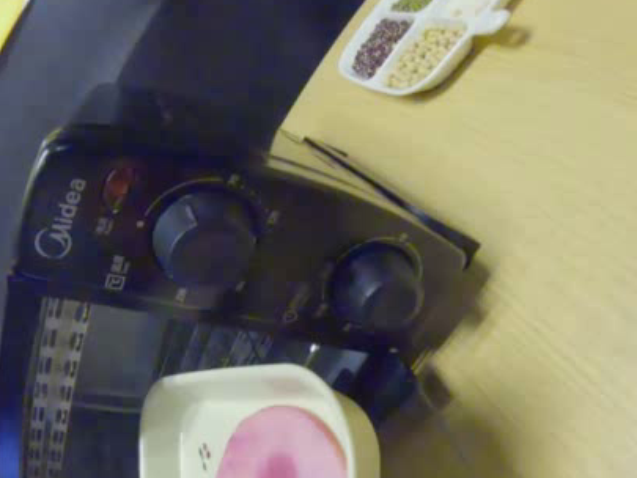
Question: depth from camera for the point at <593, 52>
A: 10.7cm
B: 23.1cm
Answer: B

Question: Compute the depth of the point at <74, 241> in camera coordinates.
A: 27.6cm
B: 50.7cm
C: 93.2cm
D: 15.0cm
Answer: D

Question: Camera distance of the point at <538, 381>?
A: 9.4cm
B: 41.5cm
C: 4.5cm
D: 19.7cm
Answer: D

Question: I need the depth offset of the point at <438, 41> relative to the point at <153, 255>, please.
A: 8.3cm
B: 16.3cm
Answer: B

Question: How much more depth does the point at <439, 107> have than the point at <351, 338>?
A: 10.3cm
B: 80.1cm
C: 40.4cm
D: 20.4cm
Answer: A

